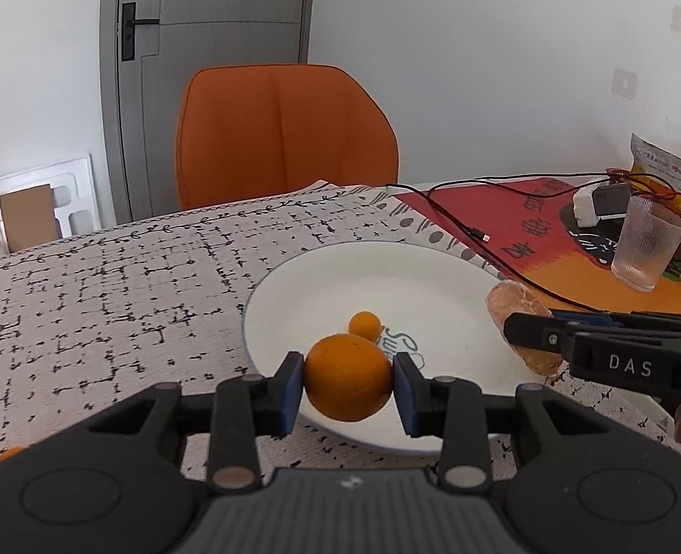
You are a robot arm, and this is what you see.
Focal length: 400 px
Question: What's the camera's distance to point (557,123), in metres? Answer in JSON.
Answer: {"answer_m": 0.721}

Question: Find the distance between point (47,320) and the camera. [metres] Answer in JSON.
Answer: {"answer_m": 0.260}

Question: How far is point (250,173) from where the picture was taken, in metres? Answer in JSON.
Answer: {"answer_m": 0.701}

